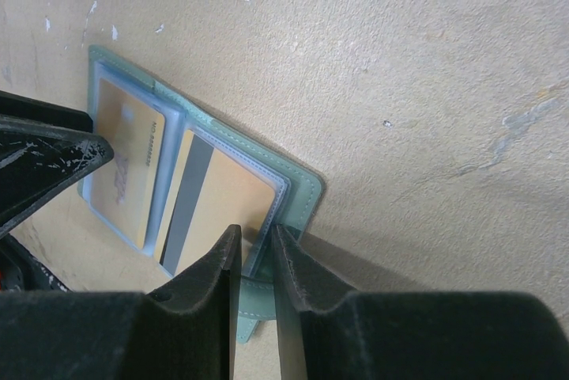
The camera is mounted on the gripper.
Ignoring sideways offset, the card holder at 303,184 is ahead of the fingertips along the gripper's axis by 0.9 cm.
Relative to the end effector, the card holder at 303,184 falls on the right.
